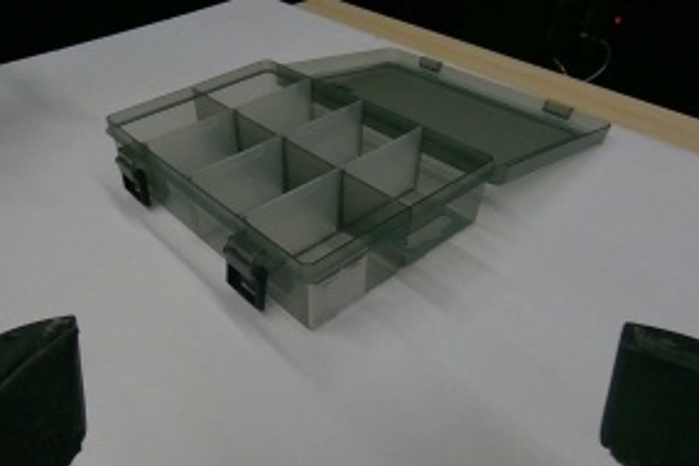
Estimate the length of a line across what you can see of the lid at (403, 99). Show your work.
True size ≈ 20.8 cm
Edges: (296, 62), (565, 156)
Size in pixels = √((565 - 296)² + (156 - 62)²) = 285 px
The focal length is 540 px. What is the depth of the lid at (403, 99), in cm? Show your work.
Depth = focal length × true size / size in pixels = 540 × 20.8 / 285 = 39.4 cm
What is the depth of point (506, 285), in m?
0.26
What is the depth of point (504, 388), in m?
0.22
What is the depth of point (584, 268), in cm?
26.9
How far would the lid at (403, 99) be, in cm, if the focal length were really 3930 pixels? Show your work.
Depth = focal length × true size / size in pixels = 3930 × 20.8 / 285 = 286.8 cm
